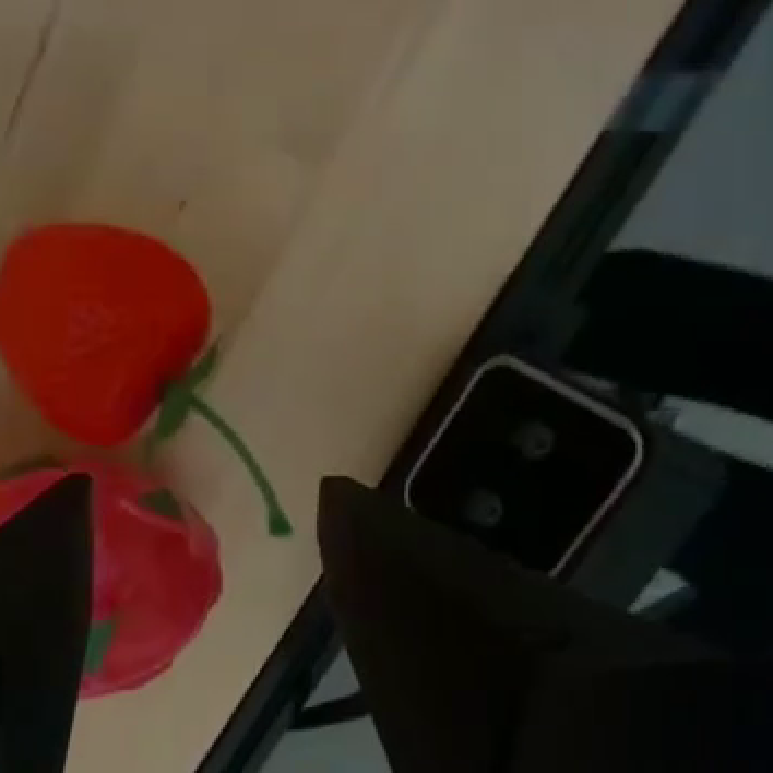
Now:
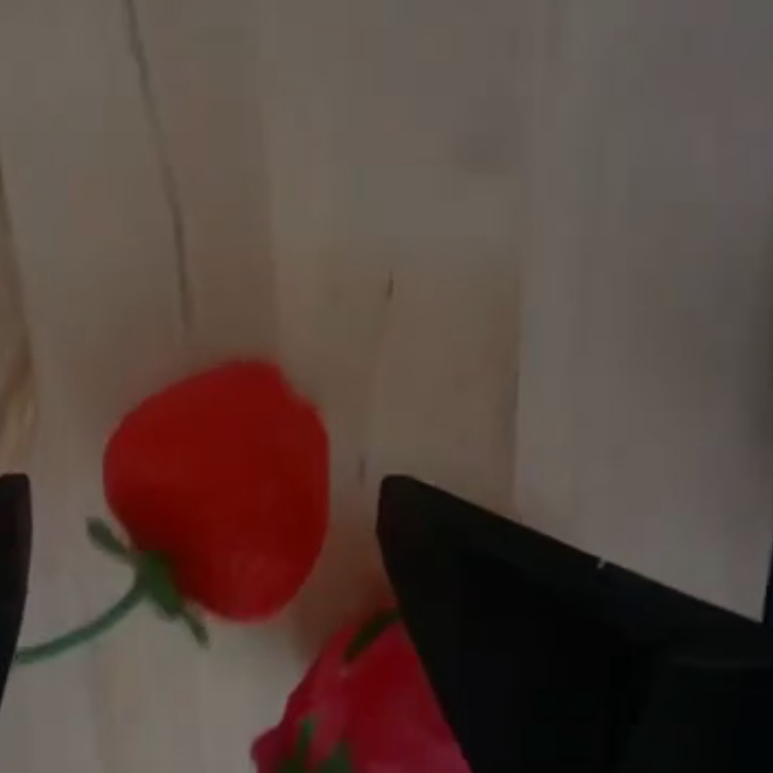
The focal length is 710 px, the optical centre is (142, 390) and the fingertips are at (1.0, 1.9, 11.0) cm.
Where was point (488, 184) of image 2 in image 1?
[288, 167]
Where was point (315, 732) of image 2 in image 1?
out of view
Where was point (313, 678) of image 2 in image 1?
out of view
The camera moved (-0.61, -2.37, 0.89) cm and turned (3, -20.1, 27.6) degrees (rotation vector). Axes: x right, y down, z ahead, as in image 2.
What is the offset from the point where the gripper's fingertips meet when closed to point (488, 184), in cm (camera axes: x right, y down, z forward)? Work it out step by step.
In image 1: (288, 167)
Lens distortion: small
With the camera's turn undone = (288, 167) rotated by (-3, 20.1, -27.6) degrees = (432, 75)
Parallax in y = 75 − 184 = -109 px
Pixels from centre = 75 − 390 = -315 px
Depth = (focal length × move down − pixels from centre × move ahead) ÷ parallax = (710 × (-2.37) − (-315) × 0.89) ÷ (-109) = (-1682.7 − (-280.35)) ÷ (-109) = -1402.35 ÷ (-109) = 12.9 cm
Right of the camera = (x − centre x) × depth ÷ focal length = (488 − 142) × 12.9 ÷ 710 = 6.3 cm
Down from the camera = (y − centre y) × depth ÷ focal length = (184 − 390) × 12.9 ÷ 710 = -3.7 cm
Offset = (right, down, depth) − fingertips = (6.3, -3.7, 12.9) − (1.0, 1.9, 11.0) = (5.3, -5.6, 1.9) cm
Between the fingers? no
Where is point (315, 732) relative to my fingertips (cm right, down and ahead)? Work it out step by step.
In image 1: out of view, so can't triangulate
Depth ≈ 12.2 cm
Right of the camera = (x − centre x) × depth ÷ focal length = (315 − 142) × 12.2 ÷ 710 = 3.0 cm
Down from the camera = (y − centre y) × depth ÷ focal length = (732 − 390) × 12.2 ÷ 710 = 5.9 cm
Offset = (right, down, depth) − fingertips = (3.0, 5.9, 12.2) − (1.0, 1.9, 11.0) = (2.0, 4.0, 1.2) cm
Between the fingers? no
